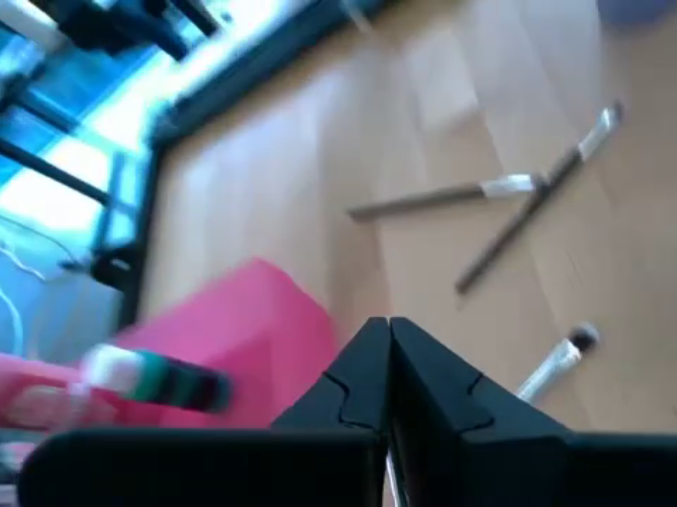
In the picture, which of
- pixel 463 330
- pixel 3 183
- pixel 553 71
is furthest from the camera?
pixel 3 183

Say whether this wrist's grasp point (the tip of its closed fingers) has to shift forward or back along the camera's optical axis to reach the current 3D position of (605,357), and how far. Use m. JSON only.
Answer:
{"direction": "forward", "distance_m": 0.104}

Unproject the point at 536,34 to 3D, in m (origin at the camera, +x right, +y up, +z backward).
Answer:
(0.138, 0.152, -0.315)

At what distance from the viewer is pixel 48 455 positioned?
35 mm

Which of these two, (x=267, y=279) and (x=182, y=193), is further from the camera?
(x=182, y=193)

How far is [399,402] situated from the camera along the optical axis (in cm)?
8.9

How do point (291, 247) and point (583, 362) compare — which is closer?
point (583, 362)

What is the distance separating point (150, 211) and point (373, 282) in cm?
34.4

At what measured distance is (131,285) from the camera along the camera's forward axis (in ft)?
1.604

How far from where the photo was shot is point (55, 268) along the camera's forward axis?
2834 millimetres

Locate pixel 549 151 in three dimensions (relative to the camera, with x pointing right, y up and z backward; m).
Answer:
(0.128, 0.062, -0.274)

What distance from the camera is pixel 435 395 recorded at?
6.8 cm

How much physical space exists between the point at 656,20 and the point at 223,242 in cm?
36.7

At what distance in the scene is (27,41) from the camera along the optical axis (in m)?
1.850

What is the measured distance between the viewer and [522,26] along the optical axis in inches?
12.85

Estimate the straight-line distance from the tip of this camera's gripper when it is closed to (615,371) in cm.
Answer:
15.8

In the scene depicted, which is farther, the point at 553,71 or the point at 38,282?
the point at 38,282

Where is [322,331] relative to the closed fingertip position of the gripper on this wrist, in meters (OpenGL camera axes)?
(-0.022, -0.032, -0.197)

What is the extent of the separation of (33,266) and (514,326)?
11.673 feet

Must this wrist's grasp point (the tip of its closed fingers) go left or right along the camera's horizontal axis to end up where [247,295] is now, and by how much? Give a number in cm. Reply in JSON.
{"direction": "left", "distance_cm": 7.4}

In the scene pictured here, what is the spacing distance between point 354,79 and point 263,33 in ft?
0.573

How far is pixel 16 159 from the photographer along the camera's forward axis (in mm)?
2422

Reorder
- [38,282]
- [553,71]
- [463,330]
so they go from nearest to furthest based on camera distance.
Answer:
1. [463,330]
2. [553,71]
3. [38,282]

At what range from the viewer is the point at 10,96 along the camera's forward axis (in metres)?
1.829

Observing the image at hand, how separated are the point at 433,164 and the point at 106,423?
321 millimetres

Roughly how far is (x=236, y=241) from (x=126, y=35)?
211.2 centimetres

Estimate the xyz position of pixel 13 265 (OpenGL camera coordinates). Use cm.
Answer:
(-237.3, -8.8, -332.4)
